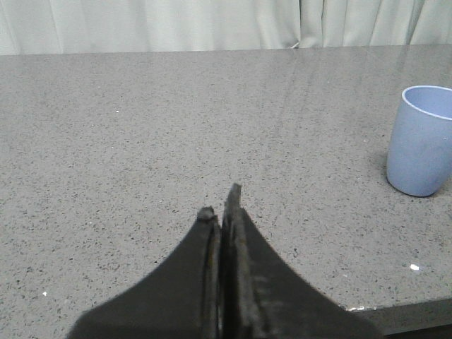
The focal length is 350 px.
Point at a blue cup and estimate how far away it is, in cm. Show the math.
Pixel: (419, 155)
Opposite edges: (419, 85), (419, 195)
Apparent size = 195 − 85 = 110 px
Real size ≈ 11.9 cm
Depth = focal length × real size ÷ apparent size = 350 × 11.9 ÷ 110 = 37.9 cm
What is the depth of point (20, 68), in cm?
67.5
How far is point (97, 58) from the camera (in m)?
0.731
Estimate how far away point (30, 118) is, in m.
0.518
